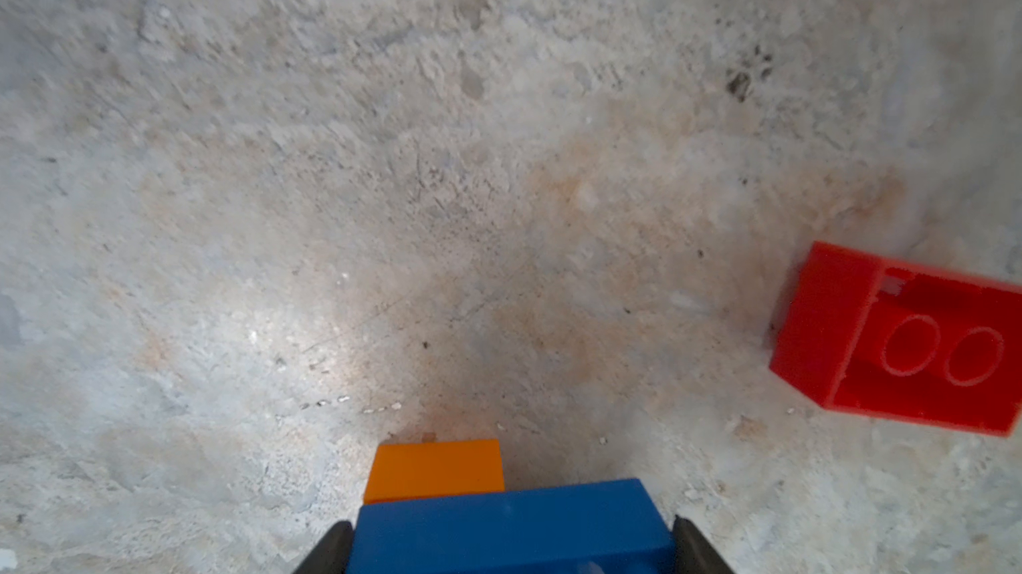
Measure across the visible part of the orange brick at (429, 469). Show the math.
Physical size ≈ 2.9 cm
Endpoints: (369, 475), (501, 462)
Size in pixels = √((501 − 369)² + (475 − 462)²) = 133 px
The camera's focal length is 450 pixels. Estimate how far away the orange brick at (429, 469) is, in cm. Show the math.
Distance = focal length × physical size ÷ size in pixels = 450 × 2.9 ÷ 133 = 9.8 cm
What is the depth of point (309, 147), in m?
0.09
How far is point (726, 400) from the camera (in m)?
0.11
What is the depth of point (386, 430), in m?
0.11
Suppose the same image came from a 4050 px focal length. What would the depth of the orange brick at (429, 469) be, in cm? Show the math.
Distance = focal length × physical size ÷ size in pixels = 4050 × 2.9 ÷ 133 = 88.3 cm
